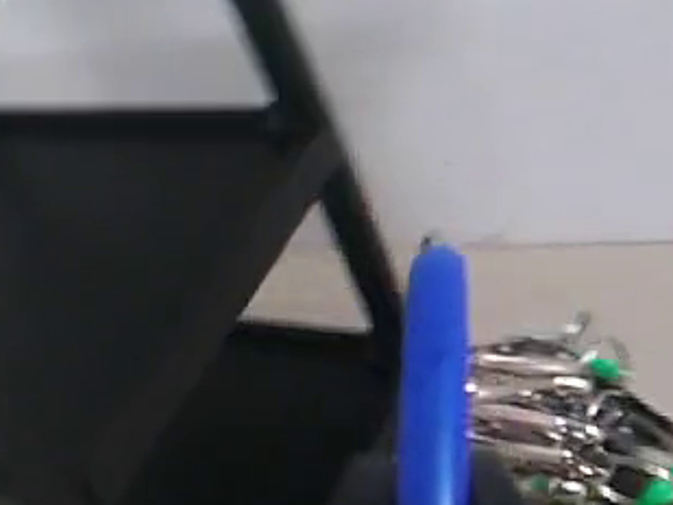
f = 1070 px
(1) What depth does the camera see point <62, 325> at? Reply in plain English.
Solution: Point <62, 325> sits 0.430 m from the camera.
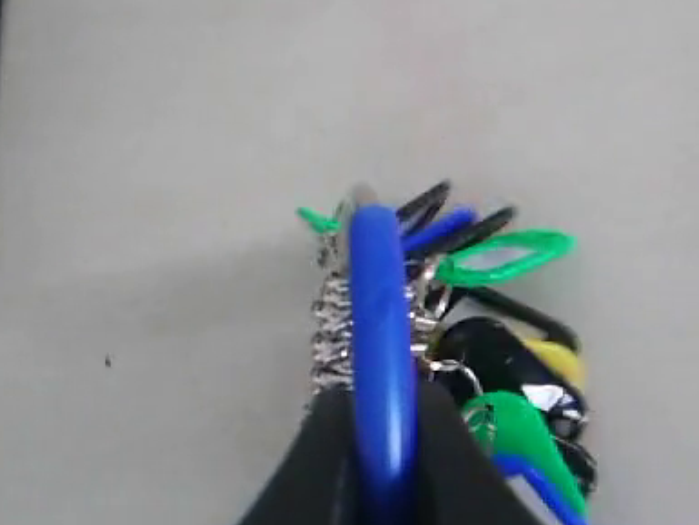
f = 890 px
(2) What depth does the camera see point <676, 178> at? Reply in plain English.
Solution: Point <676, 178> sits 0.240 m from the camera.
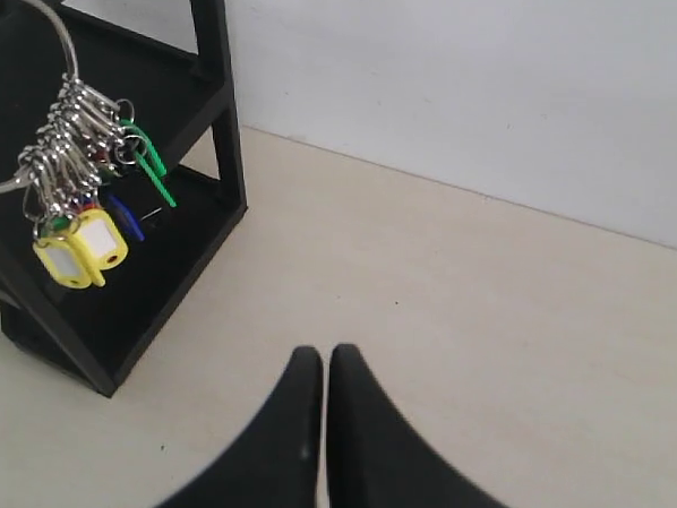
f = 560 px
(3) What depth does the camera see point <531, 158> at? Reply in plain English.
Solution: Point <531, 158> sits 0.550 m from the camera.
